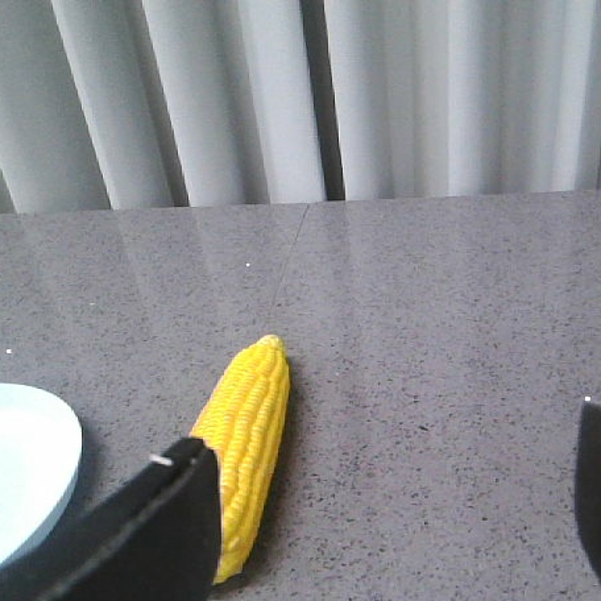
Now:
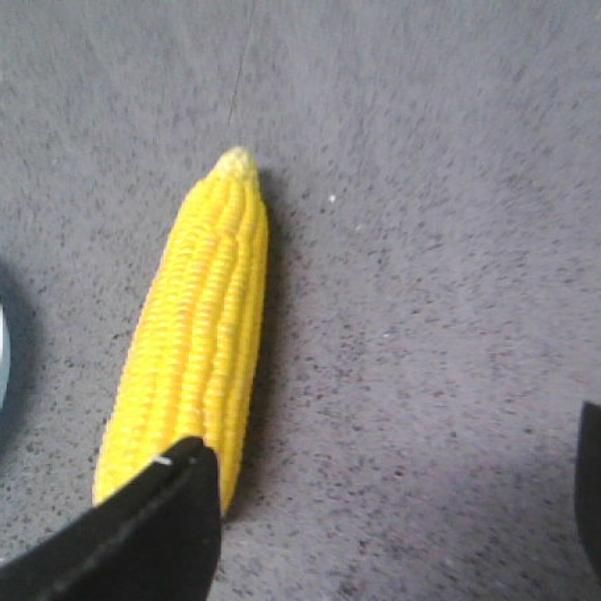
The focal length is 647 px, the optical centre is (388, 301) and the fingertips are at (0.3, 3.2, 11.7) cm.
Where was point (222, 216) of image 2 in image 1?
[260, 365]
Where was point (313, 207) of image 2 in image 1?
[322, 379]
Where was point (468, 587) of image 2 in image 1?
out of view
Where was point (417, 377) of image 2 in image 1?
[398, 485]
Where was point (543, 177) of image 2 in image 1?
[493, 360]
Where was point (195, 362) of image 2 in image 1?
[234, 444]
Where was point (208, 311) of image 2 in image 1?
[247, 415]
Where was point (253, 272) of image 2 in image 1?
[279, 402]
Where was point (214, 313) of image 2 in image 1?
[250, 417]
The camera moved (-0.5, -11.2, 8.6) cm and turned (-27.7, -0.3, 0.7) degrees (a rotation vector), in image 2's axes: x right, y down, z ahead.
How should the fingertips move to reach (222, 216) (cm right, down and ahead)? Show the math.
In image 1: (260, 365)
Lens distortion: small
Corrected for the turn = (260, 365) rotated by (27.7, 0.3, -0.7) degrees = (253, 41)
Disparity in y = 41 - 216 = -175 px
Pixels from centre = 41 - 301 = -260 px
Depth = (focal length × move down - pixels from centre × move ahead) / disparity = (647 × (-11.2) - (-260) × 8.6) / (-175) = (-7246.4 - (-2236)) / (-175) = -5010.4 / (-175) = 28.6 cm
Right of the camera = (x - centre x) × depth / focal length = (222 - 388) × 28.6 / 647 = -7.3 cm
Down from the camera = (y - centre y) × depth / focal length = (216 - 301) × 28.6 / 647 = -3.8 cm
From the fingertips = (right, down, depth) - fingertips = (-7.3, -3.8, 28.6) - (0.3, 3.2, 11.7) = (-7.6, -7.0, 16.9) cm
Between the fingers? no
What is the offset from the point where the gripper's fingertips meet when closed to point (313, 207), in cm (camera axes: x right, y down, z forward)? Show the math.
In image 1: (322, 379)
Lens distortion: small
Corrected for the turn = (322, 379) rotated by (27.7, 0.3, -0.7) degrees = (321, 56)
Disparity in y = 56 - 207 = -151 px
Pixels from centre = 56 - 301 = -245 px
Depth = (focal length × move down - pixels from centre × move ahead) / disparity = (647 × (-11.2) - (-245) × 8.6) / (-151) = (-7246.4 - (-2107)) / (-151) = -5139.4 / (-151) = 34.0 cm
Right of the camera = (x - centre x) × depth / focal length = (313 - 388) × 34.0 / 647 = -3.9 cm
Down from the camera = (y - centre y) × depth / focal length = (207 - 301) × 34.0 / 647 = -4.9 cm
From the fingertips = (right, down, depth) - fingertips = (-3.9, -4.9, 34.0) - (0.3, 3.2, 11.7) = (-4.2, -8.1, 22.3) cm
Between the fingers? no
